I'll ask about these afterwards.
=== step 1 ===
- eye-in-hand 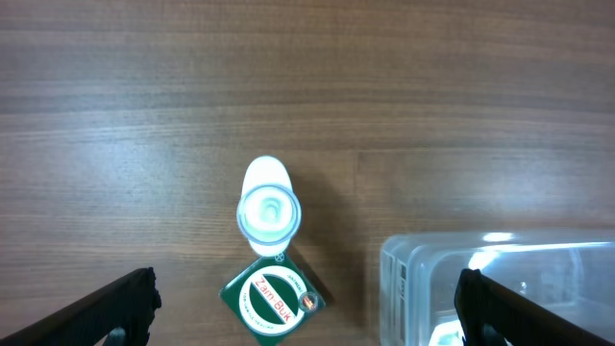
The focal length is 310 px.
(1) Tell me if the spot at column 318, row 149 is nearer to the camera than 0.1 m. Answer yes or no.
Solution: No.
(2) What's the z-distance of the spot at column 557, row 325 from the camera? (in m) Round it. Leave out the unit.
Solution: 0.06
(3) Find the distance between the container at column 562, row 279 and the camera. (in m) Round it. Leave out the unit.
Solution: 0.31
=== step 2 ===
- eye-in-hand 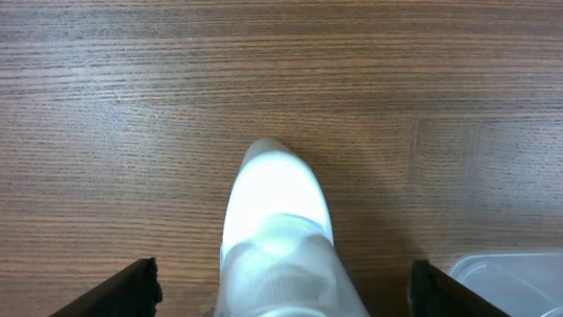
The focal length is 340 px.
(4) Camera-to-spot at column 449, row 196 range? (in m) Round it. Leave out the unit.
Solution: 0.20
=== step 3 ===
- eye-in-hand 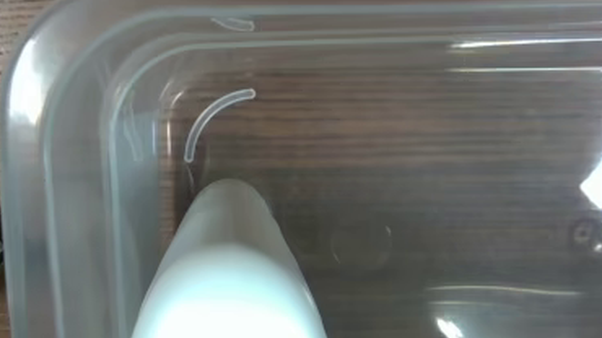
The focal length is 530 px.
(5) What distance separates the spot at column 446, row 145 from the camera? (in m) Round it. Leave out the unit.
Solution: 0.18
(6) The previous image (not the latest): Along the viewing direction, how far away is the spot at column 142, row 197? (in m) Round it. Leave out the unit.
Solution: 0.19
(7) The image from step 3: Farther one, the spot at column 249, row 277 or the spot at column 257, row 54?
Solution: spot at column 257, row 54
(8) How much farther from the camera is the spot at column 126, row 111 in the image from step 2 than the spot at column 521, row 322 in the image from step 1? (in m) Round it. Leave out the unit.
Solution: 0.12
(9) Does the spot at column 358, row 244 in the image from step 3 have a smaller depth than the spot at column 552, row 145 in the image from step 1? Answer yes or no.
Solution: Yes.
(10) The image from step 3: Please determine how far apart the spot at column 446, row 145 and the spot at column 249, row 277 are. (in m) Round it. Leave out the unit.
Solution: 0.12
